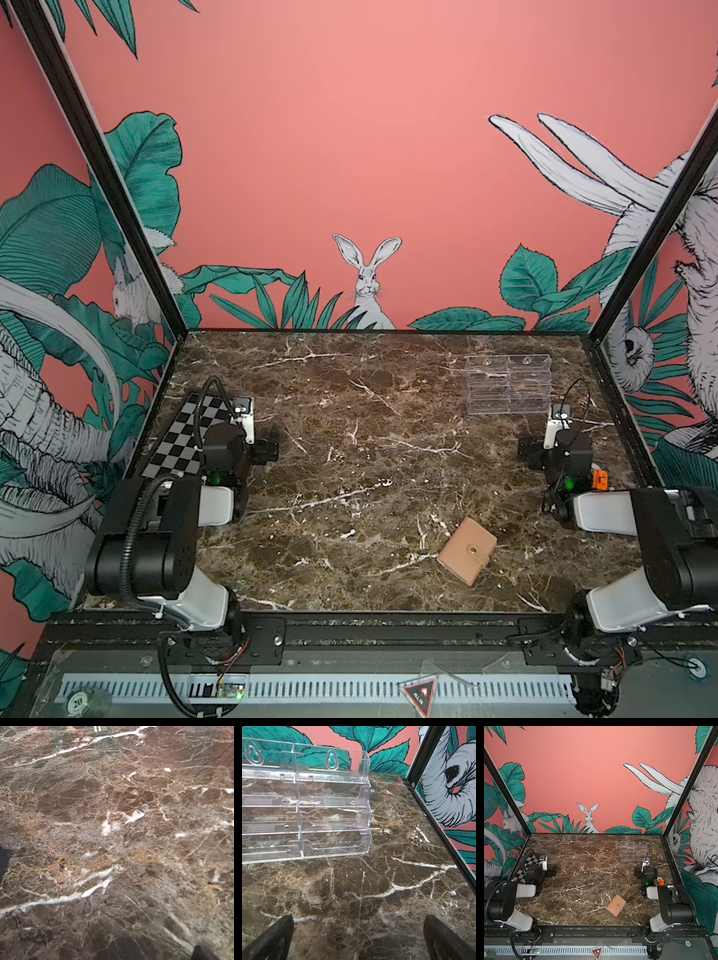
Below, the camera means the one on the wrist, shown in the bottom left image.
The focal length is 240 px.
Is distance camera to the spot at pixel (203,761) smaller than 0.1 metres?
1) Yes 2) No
2
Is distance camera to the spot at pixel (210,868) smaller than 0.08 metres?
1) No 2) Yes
1
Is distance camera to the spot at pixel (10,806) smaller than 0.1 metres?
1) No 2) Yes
1
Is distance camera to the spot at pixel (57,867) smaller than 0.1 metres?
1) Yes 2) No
2
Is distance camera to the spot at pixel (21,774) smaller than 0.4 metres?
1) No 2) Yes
2
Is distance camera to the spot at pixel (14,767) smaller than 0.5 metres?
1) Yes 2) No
1
